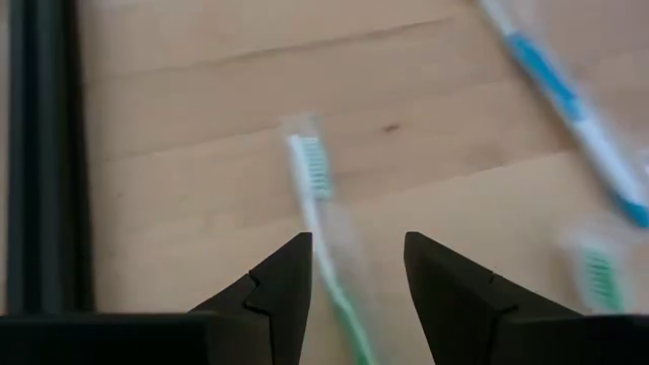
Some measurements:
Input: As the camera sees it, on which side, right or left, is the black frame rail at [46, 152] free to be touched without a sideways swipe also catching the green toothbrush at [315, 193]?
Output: Left.
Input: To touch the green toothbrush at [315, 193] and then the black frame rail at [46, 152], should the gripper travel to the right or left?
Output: Left.
